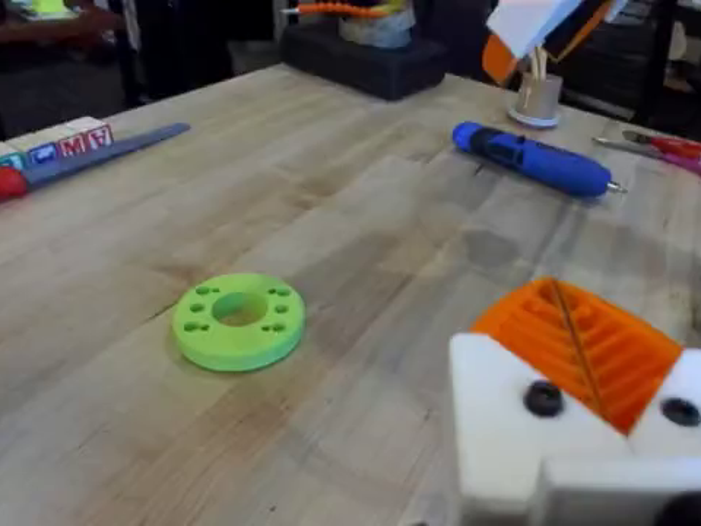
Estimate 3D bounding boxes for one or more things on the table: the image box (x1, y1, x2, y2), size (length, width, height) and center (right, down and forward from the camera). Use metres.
1. green plastic ring: [172, 273, 305, 371], [0.086, 0.081, 0.020], [-0.077, 0.045, 0.396] m

